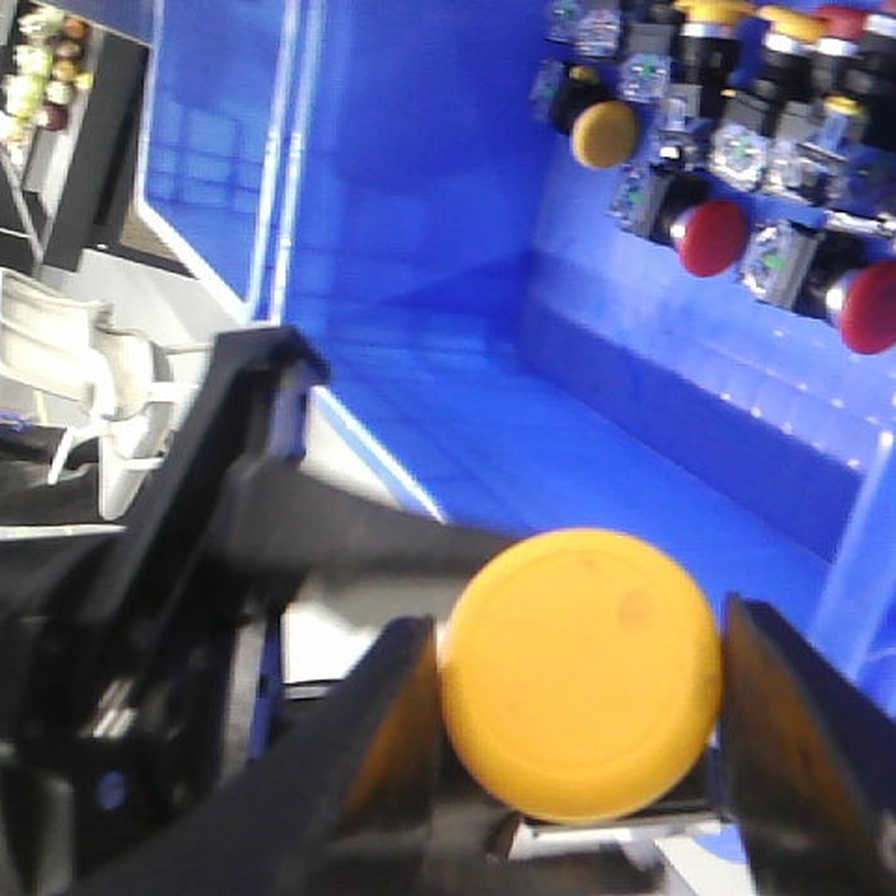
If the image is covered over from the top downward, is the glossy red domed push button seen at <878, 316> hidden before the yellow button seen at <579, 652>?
yes
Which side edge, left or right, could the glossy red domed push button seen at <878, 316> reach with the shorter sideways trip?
right
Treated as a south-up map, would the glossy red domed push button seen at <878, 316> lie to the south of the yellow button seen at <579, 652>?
yes
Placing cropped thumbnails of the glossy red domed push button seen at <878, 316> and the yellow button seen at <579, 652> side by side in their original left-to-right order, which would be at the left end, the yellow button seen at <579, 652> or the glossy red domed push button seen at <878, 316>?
the yellow button
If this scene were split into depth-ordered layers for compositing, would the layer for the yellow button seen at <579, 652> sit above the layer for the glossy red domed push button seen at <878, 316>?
yes
